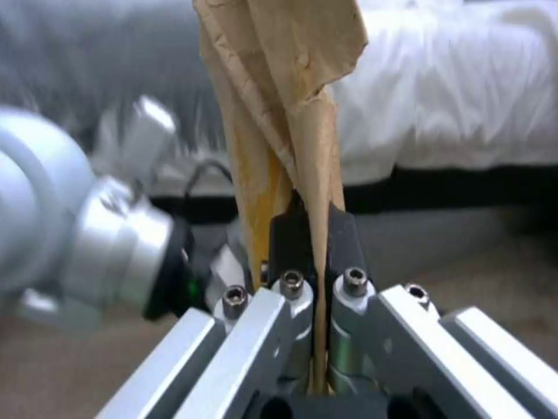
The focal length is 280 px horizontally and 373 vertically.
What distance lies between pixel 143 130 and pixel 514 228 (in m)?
1.196

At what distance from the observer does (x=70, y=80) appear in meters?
0.487

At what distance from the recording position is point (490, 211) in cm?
88.1

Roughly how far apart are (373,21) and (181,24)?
0.367 metres

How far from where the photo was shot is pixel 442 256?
0.902m

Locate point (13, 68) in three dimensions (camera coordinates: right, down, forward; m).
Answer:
(-0.449, -0.179, 0.473)

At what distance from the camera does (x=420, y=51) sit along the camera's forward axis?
22.62 inches

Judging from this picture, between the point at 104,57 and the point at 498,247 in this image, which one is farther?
the point at 498,247

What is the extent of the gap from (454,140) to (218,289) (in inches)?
25.53

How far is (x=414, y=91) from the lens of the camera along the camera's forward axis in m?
0.579

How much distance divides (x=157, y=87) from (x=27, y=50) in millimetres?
217

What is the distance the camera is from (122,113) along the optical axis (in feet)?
1.648

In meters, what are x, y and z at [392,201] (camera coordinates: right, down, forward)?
(0.304, -0.020, 0.769)

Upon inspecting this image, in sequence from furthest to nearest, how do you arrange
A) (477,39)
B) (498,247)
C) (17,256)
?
(498,247) → (477,39) → (17,256)

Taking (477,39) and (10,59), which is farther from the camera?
(477,39)

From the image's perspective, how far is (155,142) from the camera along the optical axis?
213 millimetres

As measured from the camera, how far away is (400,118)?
0.583 metres

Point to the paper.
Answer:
(290, 88)
